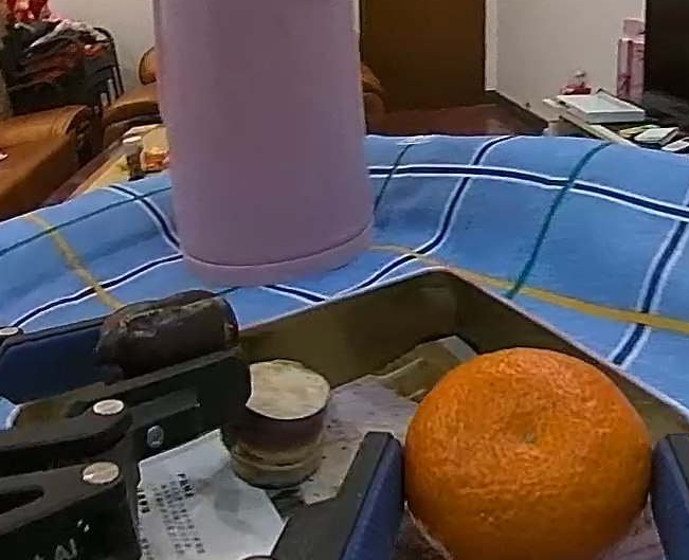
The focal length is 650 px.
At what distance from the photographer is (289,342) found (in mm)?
269

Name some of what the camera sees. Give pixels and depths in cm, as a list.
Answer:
- orange (527, 480): 10.1 cm

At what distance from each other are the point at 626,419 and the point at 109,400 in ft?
0.356

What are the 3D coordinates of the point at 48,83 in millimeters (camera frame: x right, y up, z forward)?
(-1899, 1163, 3606)

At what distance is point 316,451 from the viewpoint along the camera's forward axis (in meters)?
0.238

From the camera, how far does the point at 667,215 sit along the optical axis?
33.7 centimetres

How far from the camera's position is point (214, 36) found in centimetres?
35.5

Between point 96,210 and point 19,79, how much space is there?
3.848 m

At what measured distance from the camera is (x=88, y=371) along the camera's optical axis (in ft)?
0.608

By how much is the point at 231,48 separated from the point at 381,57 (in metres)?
4.156

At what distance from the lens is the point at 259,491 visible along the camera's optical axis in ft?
0.780

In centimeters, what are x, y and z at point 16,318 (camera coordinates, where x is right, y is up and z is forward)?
(-21.9, -2.4, 38.8)

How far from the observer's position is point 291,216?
398 mm

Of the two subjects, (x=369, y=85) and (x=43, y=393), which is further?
(x=369, y=85)

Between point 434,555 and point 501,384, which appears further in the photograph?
point 434,555

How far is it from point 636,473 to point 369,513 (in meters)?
0.047

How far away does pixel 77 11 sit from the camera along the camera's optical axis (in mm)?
3953

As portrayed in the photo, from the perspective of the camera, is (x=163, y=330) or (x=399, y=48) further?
(x=399, y=48)
